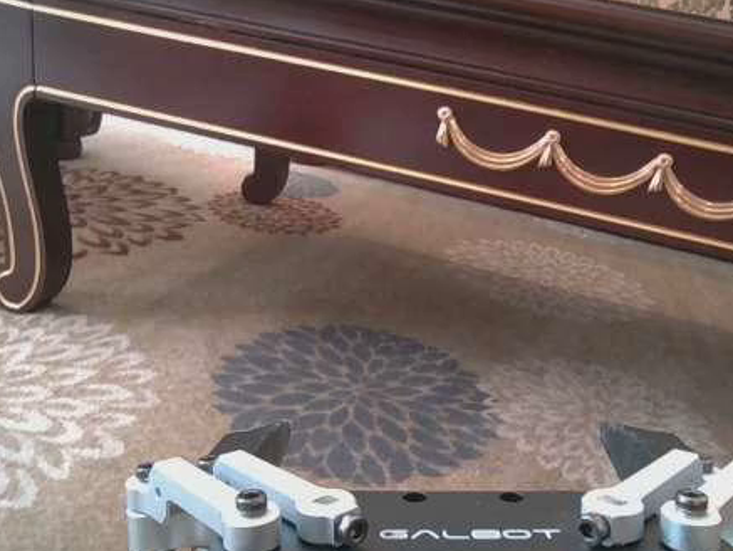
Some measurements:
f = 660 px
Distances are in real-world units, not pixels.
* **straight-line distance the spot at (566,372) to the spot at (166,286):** 637 millimetres
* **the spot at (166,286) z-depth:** 1062 millimetres
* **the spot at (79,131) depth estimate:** 1608 millimetres
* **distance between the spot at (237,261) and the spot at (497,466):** 641 millimetres
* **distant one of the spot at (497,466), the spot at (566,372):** the spot at (566,372)
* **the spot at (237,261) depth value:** 1199 millimetres
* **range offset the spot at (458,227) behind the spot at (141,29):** 866 millimetres
